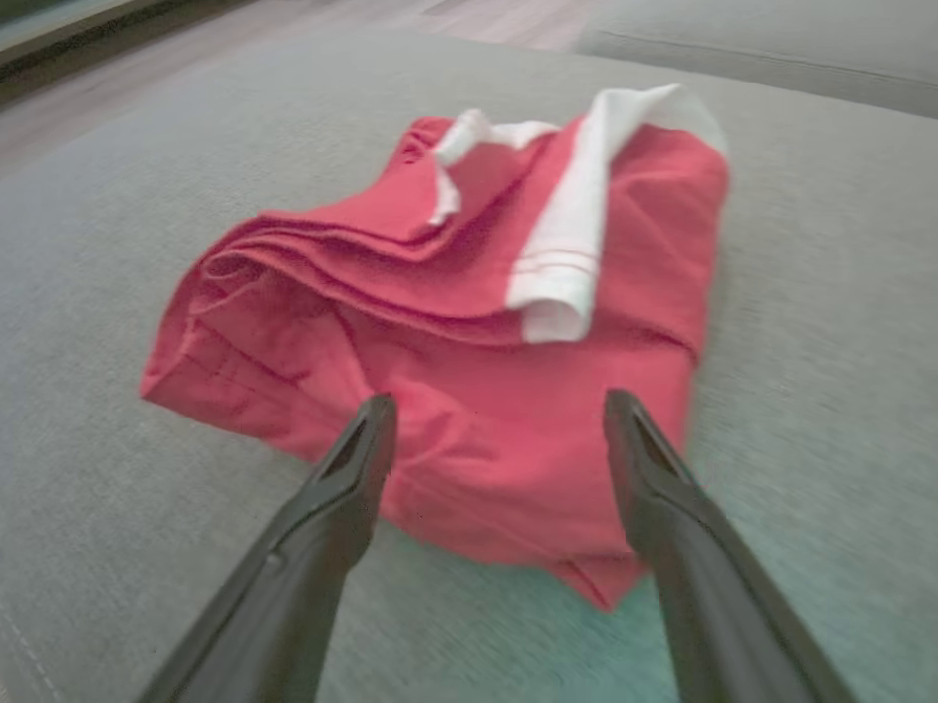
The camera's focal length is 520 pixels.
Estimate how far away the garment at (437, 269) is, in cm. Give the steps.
Actual size ~ 12.2 cm
Edge pixels: (285, 212), (694, 367)
Size in the image = sqrt((694 - 285)**2 + (367 - 212)**2) = 437 px
Depth = focal length * actual size / size in the image = 520 * 12.2 / 437 = 14.5 cm
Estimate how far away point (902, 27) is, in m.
0.421
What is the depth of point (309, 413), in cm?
15.6
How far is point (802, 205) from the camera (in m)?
0.217
